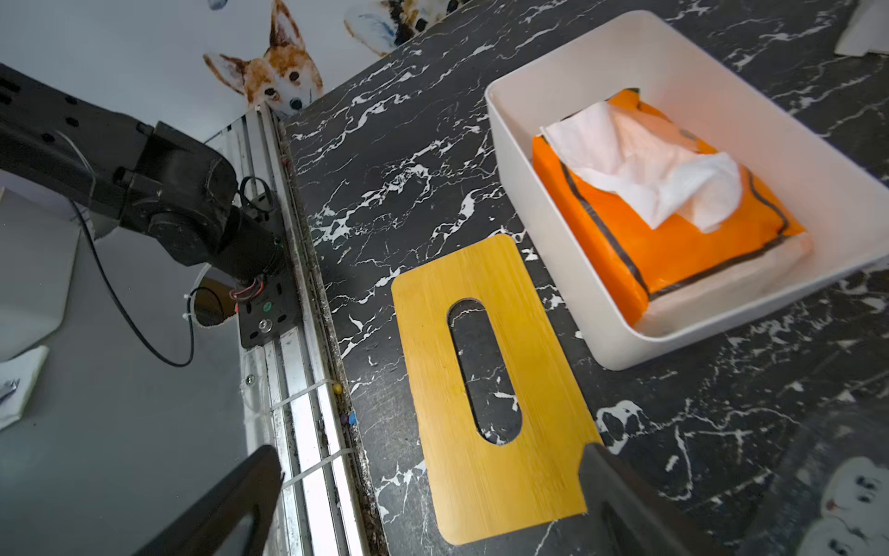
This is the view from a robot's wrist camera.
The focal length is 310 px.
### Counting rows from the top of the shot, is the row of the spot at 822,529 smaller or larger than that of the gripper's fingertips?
larger

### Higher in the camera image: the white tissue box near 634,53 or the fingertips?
the white tissue box near 634,53

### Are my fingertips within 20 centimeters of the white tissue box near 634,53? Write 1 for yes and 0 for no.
0

